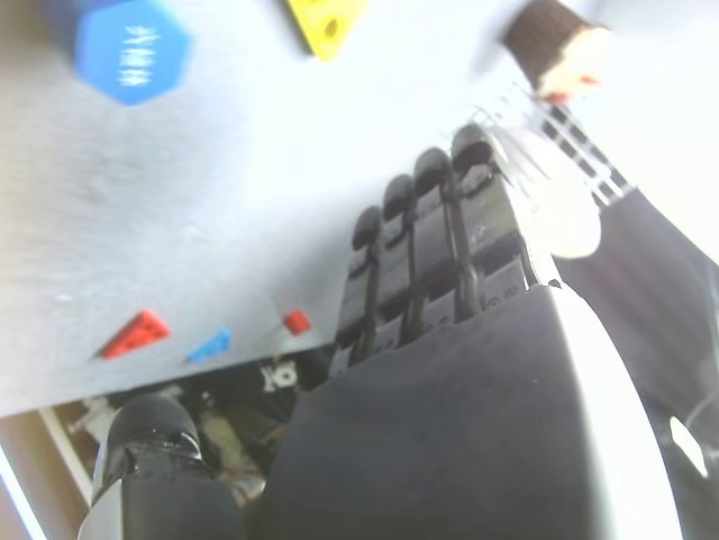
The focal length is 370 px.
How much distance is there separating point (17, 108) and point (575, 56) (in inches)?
12.63

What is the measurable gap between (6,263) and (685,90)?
57.7 cm

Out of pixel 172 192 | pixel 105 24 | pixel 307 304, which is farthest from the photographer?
pixel 307 304

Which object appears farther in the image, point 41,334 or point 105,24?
point 41,334

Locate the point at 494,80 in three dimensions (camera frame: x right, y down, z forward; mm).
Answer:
(108, -201, 358)

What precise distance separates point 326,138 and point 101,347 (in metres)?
0.233

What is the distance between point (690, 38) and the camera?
1.171ft

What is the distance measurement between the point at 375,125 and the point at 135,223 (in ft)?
0.591

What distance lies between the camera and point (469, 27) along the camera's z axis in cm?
26.5

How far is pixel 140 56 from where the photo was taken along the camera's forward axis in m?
0.106

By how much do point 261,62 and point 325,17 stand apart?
3.7 cm

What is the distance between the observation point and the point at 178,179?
20.1cm

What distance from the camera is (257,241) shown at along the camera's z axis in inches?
12.24

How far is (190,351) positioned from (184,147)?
0.287 metres

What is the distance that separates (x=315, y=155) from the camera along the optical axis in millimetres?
266

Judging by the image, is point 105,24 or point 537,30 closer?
point 105,24

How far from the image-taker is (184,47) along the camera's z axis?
11.3cm

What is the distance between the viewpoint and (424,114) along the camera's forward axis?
32.4 centimetres

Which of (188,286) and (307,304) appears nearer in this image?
(188,286)

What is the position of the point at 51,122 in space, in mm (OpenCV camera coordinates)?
(-124, -62, 134)

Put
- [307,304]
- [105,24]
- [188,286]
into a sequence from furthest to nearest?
1. [307,304]
2. [188,286]
3. [105,24]

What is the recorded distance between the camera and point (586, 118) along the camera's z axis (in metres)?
0.464

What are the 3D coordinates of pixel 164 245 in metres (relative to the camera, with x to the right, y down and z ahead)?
(-0.141, -0.027, 0.237)
